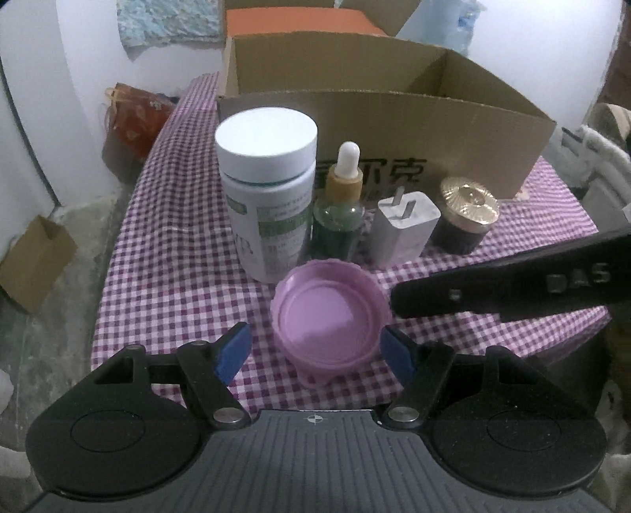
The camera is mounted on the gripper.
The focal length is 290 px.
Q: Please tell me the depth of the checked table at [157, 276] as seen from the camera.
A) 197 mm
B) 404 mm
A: A) 197 mm
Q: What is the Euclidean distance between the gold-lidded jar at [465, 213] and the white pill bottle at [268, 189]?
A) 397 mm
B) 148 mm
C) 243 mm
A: B) 148 mm
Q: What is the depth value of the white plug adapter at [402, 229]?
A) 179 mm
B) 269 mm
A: A) 179 mm
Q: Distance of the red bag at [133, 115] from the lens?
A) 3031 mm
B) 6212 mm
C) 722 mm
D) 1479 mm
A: C) 722 mm
